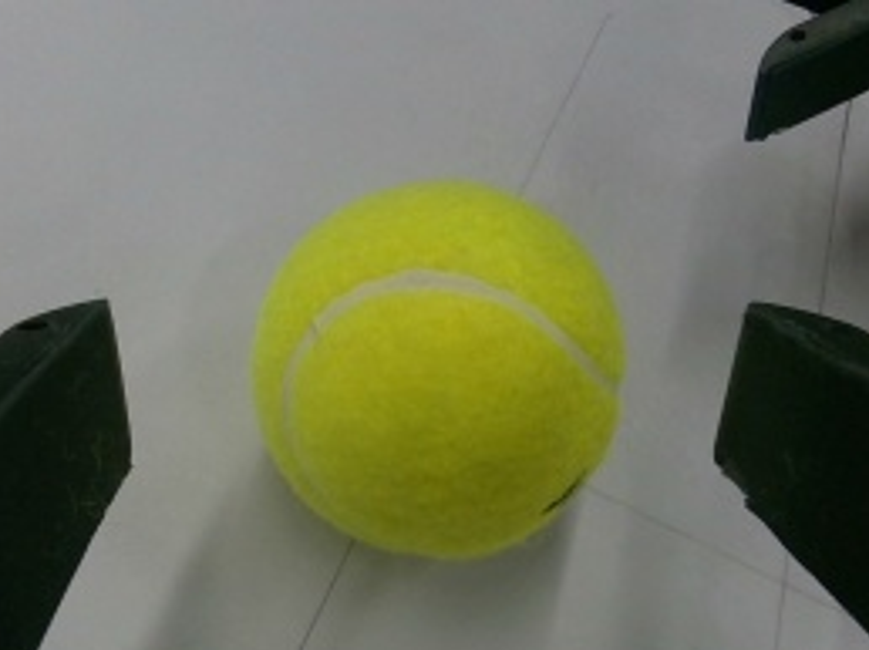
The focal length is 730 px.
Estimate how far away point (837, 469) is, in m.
0.078
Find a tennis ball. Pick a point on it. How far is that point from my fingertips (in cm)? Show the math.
Where the fingertips would meet: pixel (409, 372), depth ≈ 10.8 cm
Tennis ball: pixel (439, 358), depth ≈ 10.3 cm
Ahead = object depth - fingertip depth = 10.3 - 10.8 = -0.5 cm
Right of the fingertips ≈ 0.4 cm
Down from the fingertips ≈ -0.2 cm
Distance = sqrt(ahead^2 + right^2 + down^2) = sqrt((-0.5)^2 + 0.4^2 + (-0.2)^2) = 0.7 cm
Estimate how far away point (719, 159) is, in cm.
23.9
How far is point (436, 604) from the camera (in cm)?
14.7
